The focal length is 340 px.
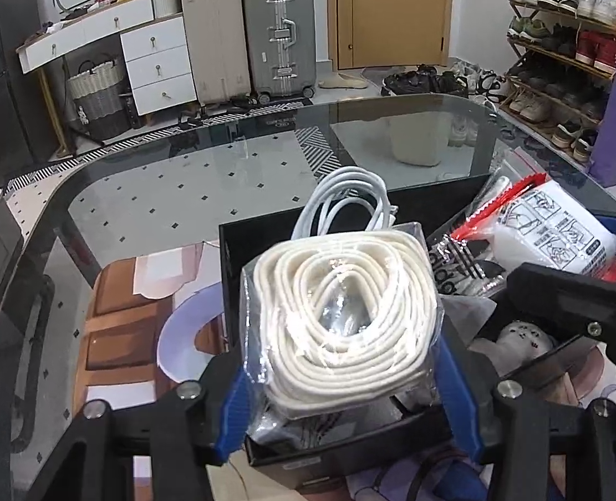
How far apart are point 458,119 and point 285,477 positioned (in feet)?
1.80

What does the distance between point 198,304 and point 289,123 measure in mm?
342

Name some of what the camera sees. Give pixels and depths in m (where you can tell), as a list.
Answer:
- glass table [159, 177]
- black box [265, 238]
- grey plush [523, 341]
- printed mat [132, 310]: 0.227 m
- white cable coil [348, 205]

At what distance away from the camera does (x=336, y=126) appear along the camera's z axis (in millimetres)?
494

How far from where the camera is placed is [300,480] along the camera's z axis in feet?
0.40

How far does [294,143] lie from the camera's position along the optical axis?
470 millimetres

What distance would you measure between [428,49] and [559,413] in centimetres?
267.7

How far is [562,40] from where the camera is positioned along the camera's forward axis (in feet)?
3.25

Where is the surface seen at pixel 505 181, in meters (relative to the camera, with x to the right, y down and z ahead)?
(0.115, -0.040, 0.172)

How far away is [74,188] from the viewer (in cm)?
41.7

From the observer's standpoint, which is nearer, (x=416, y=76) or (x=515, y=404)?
(x=515, y=404)

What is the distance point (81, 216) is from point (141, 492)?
39.9cm

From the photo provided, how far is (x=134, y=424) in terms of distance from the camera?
69 millimetres

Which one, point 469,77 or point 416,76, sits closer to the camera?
point 416,76

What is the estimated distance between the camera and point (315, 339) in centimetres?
10.1

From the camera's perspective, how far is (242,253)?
0.17 metres

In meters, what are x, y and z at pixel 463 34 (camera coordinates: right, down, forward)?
(1.088, -1.574, 1.921)

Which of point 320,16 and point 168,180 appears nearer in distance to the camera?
point 168,180
